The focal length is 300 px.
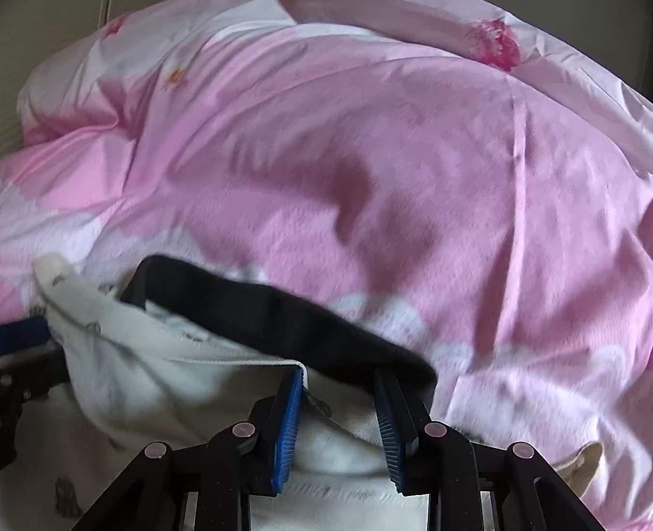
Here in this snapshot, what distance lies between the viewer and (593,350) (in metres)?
0.109

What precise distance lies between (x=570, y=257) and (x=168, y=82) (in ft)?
1.341

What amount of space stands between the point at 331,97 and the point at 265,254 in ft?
0.476

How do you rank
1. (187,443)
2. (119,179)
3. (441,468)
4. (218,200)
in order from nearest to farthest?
(441,468), (187,443), (218,200), (119,179)

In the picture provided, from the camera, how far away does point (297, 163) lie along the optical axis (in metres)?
0.214

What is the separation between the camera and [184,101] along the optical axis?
261mm

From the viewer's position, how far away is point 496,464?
0.060 m

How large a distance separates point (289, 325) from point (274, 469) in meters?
0.070

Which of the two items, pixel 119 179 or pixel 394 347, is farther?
pixel 119 179

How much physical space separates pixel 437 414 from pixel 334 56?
0.953 ft

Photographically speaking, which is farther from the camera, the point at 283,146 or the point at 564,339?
the point at 283,146

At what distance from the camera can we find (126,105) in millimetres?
312

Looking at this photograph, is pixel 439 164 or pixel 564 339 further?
pixel 439 164

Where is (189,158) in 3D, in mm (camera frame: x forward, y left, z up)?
(274, 142, 113)

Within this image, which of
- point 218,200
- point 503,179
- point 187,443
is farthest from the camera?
point 218,200

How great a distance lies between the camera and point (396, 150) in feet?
0.602

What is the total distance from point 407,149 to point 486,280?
0.320 feet

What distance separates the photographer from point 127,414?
0.354ft

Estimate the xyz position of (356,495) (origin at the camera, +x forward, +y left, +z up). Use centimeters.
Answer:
(9.8, -1.2, -9.5)

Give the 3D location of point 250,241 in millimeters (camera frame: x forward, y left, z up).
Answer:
(180, 46, 15)

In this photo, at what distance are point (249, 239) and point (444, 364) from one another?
0.132 metres

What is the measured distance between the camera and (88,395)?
0.355 feet

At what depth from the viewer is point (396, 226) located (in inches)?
6.47
